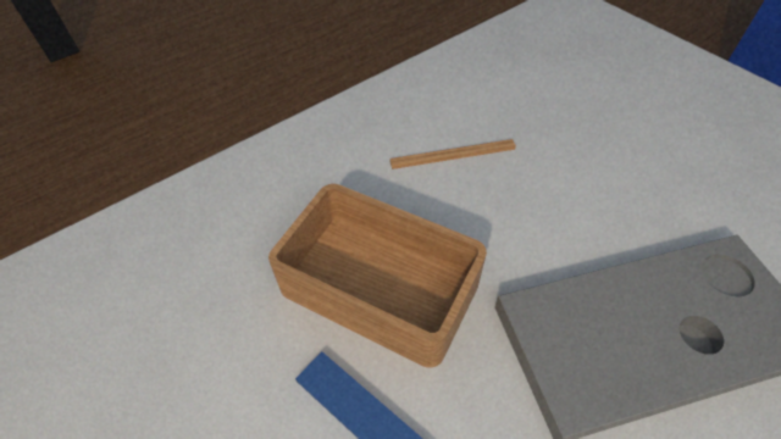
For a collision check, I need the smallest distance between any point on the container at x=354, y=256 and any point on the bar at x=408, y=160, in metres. 0.063 m.
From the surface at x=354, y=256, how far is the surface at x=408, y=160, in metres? 0.105 m.
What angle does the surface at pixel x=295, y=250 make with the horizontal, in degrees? 90 deg.
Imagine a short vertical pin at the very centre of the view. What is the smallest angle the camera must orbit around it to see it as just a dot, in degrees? 38 deg.
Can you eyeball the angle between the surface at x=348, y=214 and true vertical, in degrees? 0 deg.
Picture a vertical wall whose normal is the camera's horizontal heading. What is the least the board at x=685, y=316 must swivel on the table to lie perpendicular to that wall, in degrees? 76 deg.
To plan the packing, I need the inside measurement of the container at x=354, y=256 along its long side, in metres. 0.115 m.
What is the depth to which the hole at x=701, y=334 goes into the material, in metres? 0.014 m.
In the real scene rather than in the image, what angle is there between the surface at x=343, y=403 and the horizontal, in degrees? 0 deg.
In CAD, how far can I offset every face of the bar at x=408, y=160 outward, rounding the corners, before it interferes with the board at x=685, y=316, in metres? 0.136 m.
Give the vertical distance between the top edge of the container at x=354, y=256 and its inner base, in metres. 0.035 m.
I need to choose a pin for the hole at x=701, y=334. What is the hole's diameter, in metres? 0.026 m.
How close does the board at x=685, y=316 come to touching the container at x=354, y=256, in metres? 0.015 m.
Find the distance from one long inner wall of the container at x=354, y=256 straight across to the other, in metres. 0.068 m.
